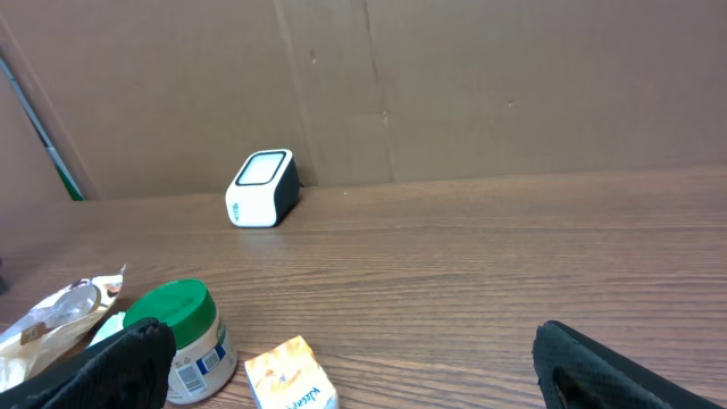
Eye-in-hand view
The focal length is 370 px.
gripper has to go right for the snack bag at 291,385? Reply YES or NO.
NO
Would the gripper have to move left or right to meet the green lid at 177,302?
left
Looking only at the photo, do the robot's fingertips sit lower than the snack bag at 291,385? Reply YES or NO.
NO
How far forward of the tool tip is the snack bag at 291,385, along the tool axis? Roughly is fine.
12 cm
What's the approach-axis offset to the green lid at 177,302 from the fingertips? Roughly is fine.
16 cm
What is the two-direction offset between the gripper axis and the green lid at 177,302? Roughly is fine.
left: 15 cm / down: 13 cm
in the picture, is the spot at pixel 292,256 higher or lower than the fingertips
higher
